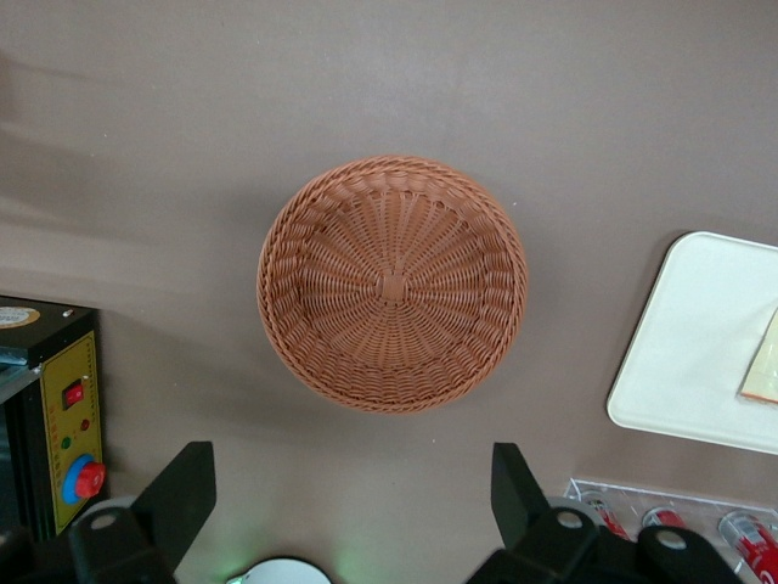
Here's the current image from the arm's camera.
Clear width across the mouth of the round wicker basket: 10.8 inches
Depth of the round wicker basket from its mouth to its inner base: 1.8 inches
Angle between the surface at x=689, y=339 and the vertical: 90 deg
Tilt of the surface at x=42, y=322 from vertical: 0 deg
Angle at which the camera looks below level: 72 deg
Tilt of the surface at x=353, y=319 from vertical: 85 deg
